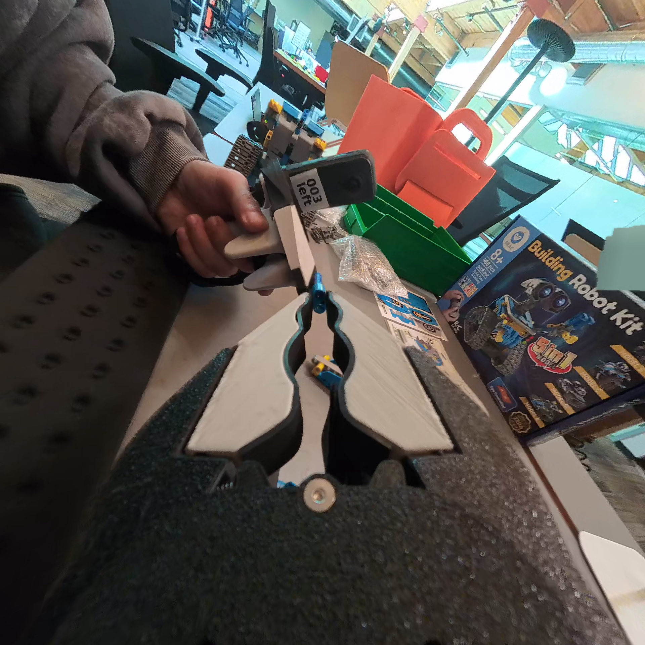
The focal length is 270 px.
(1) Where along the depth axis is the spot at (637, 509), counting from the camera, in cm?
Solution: 201 cm
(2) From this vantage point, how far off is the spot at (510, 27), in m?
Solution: 3.83 m
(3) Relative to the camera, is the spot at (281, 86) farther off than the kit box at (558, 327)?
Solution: yes
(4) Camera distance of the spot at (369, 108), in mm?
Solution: 779 mm
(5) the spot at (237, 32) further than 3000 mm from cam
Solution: yes
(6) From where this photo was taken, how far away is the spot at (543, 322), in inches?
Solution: 16 in
